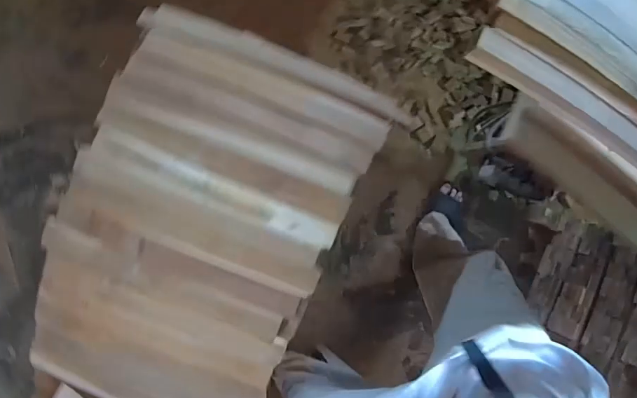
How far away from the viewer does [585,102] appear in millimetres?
329

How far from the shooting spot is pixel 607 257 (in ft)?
3.053

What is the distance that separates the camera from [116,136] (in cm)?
68.8

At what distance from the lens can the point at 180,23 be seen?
697 mm

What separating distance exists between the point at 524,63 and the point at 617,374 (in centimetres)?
85.9

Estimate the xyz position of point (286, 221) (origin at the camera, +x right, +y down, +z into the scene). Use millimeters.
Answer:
(-54, 37, 721)

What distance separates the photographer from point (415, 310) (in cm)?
130.3

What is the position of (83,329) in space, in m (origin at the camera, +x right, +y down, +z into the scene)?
(-0.425, 0.213, 0.657)

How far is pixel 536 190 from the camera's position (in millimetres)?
822

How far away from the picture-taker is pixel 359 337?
1273 mm

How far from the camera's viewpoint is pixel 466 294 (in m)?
0.734

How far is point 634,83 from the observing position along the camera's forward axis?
0.317 metres

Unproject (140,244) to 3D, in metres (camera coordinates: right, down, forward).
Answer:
(-0.308, 0.071, 0.694)
